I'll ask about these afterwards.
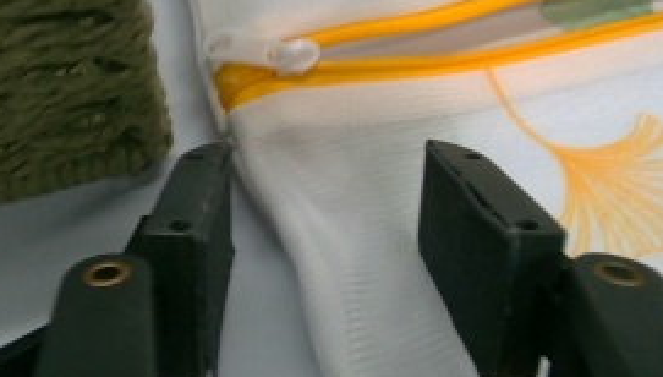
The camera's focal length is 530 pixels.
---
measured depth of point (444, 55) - 13.4cm
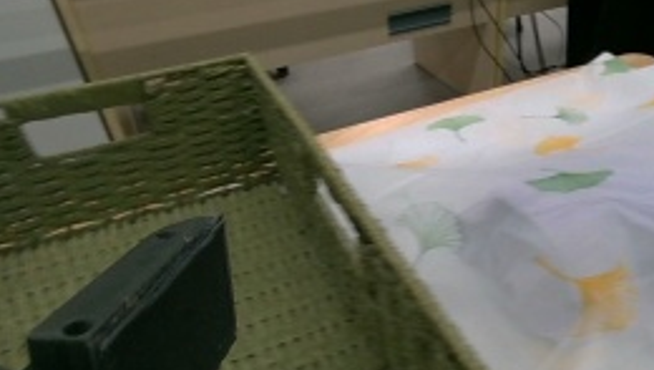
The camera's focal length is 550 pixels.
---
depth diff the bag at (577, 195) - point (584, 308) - 9.8cm
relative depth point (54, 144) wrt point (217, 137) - 98.4cm
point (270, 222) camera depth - 43.9cm
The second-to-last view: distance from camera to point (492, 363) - 7.4cm
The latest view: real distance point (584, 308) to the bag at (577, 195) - 12.7cm
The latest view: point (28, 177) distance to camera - 43.3cm
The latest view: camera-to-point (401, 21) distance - 157.7cm
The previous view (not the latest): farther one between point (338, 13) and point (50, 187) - point (338, 13)
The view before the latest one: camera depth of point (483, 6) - 14.9cm
